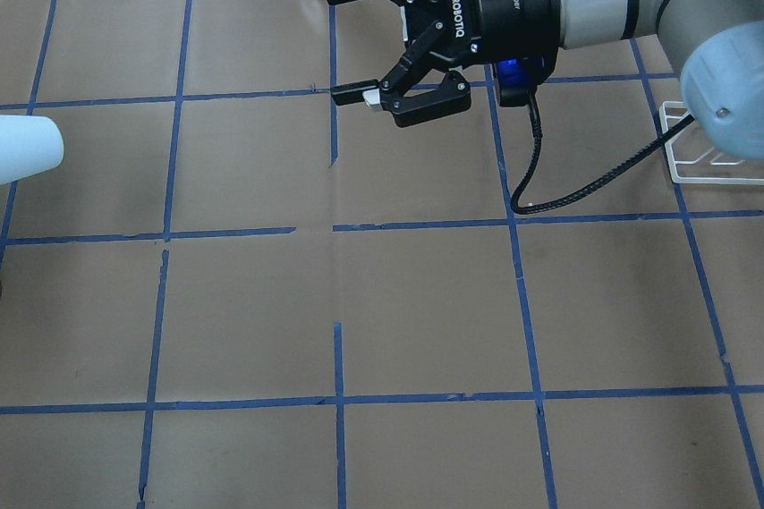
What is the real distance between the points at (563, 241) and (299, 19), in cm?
55.5
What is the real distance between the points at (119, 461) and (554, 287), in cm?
60.0
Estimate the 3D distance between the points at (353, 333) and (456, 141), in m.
0.33
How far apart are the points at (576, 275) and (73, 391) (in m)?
0.68
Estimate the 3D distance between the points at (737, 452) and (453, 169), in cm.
49.4
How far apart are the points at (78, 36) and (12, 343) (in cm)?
52.7
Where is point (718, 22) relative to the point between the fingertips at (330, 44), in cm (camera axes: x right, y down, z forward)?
22.1, 3.3, -14.5
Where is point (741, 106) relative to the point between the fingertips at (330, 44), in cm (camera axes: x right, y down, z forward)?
22.3, 8.4, -16.1
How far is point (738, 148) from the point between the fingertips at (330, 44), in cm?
29.3
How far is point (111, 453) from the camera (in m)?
0.77
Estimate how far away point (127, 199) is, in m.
0.92
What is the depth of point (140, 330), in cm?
83.8
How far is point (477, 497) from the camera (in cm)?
73.3
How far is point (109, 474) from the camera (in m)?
0.77
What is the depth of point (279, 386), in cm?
79.7
